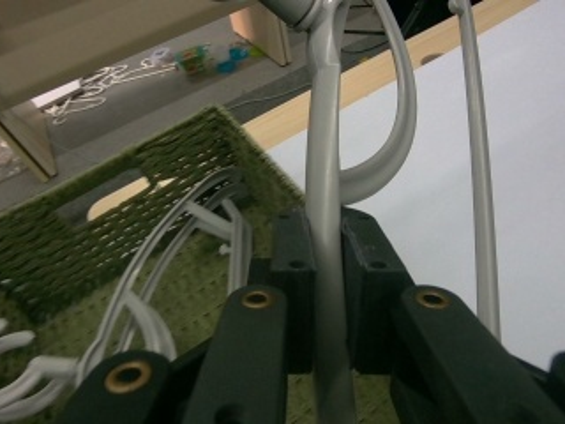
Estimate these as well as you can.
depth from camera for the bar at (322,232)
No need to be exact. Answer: 10 centimetres
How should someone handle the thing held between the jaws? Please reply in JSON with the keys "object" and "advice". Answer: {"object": "pale grey plastic hanger", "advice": "Keep a firm but gentle grip on it and move it slowly so its curved parts don't snag on anything nearby."}
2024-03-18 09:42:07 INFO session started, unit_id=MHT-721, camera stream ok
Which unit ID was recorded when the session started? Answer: MHT-721
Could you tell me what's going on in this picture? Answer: A dark gripper holds a pale grey plastic hanger above a green woven basket with more hangers in it, beside a white surface with wood-coloured edging.
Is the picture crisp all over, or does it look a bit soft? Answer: It looks a bit soft, with fine details somewhat blurred.
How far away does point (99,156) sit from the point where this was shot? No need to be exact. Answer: 166 centimetres
